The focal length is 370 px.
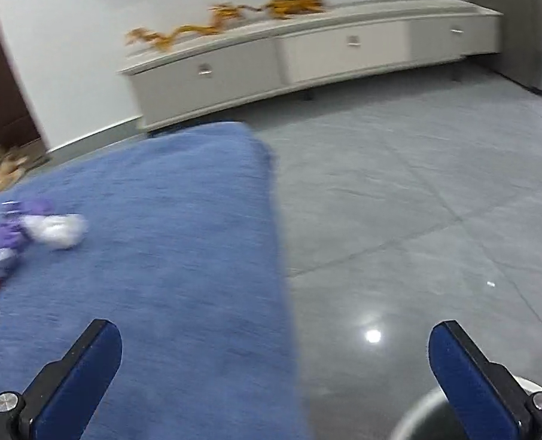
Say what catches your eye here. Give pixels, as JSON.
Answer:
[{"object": "white bin", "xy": [406, 436]}]

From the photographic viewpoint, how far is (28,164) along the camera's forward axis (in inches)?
73.71

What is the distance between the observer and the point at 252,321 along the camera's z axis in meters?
0.256

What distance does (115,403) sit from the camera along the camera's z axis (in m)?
0.219

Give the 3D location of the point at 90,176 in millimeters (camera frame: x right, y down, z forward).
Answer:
(-254, -61, 472)

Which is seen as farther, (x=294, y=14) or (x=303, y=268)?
(x=294, y=14)

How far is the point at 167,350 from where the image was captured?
0.249 metres

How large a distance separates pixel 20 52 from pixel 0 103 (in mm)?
901

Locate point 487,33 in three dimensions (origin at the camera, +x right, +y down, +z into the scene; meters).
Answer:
(1.135, -0.979, 1.507)

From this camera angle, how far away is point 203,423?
7.96 inches

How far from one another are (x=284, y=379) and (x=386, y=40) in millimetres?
1625

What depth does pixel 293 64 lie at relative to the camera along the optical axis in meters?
1.465

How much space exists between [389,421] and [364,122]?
46.36 inches

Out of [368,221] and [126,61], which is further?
[126,61]

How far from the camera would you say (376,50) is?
148.9 cm

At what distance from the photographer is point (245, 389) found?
0.217 meters

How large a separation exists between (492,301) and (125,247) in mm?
778

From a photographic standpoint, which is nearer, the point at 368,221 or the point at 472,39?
the point at 368,221
